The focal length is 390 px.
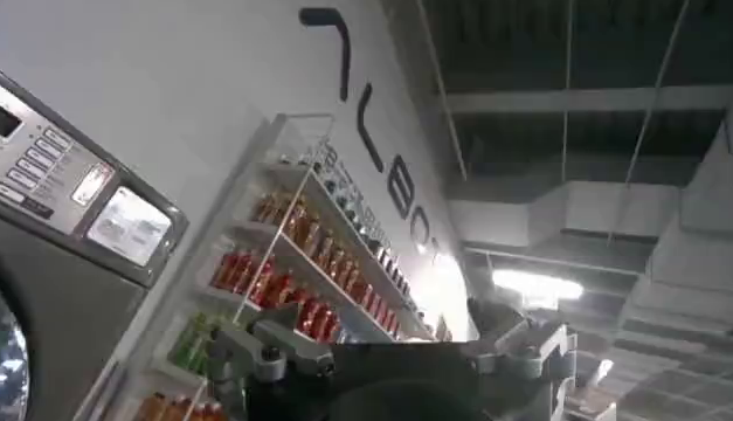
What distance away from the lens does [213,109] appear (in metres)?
1.661

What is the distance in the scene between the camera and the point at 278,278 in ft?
5.912

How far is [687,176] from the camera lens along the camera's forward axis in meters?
3.893

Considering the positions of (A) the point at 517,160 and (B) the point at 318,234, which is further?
(A) the point at 517,160

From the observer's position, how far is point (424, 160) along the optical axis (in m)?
4.144

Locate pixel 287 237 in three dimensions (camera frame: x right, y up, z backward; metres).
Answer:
(-0.334, -0.116, -1.628)

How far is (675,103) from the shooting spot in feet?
10.501

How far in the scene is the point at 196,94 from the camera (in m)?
1.583

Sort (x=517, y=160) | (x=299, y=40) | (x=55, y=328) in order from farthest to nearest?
(x=517, y=160), (x=299, y=40), (x=55, y=328)

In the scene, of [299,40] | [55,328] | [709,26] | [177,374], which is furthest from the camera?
[709,26]

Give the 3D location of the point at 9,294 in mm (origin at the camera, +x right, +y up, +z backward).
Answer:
(-409, -96, -440)

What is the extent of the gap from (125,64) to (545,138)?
436.5cm

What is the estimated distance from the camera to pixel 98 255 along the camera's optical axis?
0.526m

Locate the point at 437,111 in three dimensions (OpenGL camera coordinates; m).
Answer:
(0.792, 1.093, -4.314)

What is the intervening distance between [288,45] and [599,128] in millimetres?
3529

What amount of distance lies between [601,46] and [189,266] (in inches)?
150.69

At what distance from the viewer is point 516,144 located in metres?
4.826

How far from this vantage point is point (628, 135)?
4026 mm

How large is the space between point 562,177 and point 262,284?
13.153ft

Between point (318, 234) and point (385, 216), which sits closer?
point (318, 234)

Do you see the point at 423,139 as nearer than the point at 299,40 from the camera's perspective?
No

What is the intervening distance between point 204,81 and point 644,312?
21.481ft

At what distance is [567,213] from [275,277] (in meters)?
4.464
